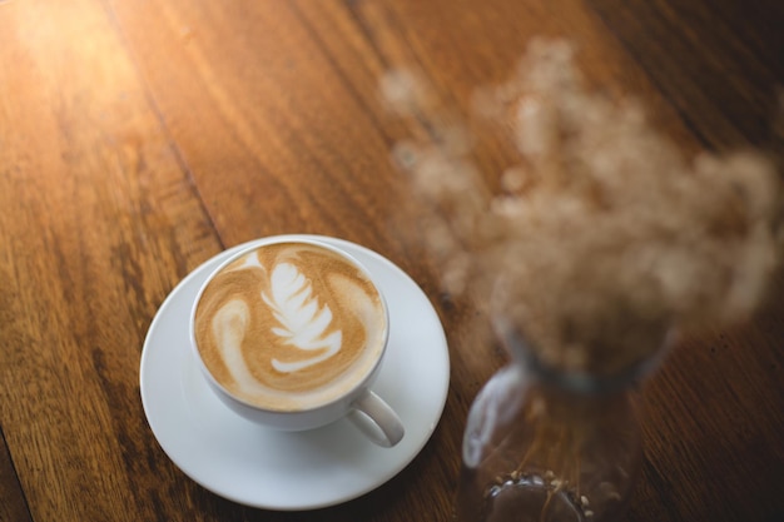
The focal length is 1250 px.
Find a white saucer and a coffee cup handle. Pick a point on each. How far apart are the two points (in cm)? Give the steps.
White saucer: pixel (293, 453), depth: about 60.7 cm
Coffee cup handle: pixel (376, 419), depth: about 59.1 cm
Offset in the image plane: about 4.4 cm
Depth offset = 60.7 - 59.1 = 1.6 cm
Total distance = sqrt(offset in the image plane^2 + depth offset^2) = sqrt(4.4^2 + 1.6^2) = 4.7 cm
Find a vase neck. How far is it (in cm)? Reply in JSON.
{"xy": [577, 376], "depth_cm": 46.5}
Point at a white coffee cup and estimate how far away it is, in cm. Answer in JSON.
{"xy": [296, 337], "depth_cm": 60.9}
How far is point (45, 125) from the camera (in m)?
0.731
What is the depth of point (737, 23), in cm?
80.5
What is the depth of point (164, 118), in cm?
73.9
